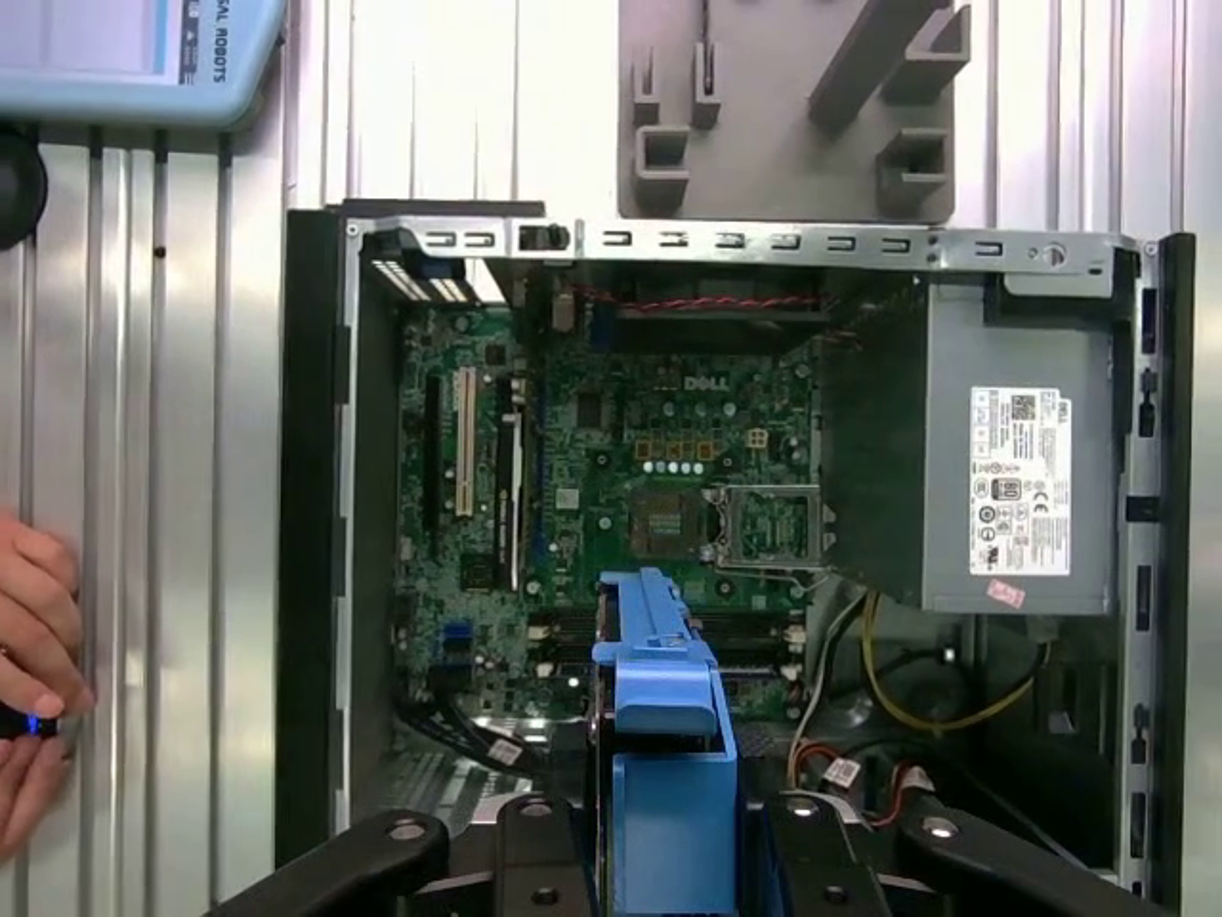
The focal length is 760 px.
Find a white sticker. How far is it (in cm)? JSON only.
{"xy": [1020, 507], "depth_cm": 31.2}
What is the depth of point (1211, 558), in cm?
30.0
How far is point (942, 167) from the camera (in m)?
0.43
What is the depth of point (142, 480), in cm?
46.7
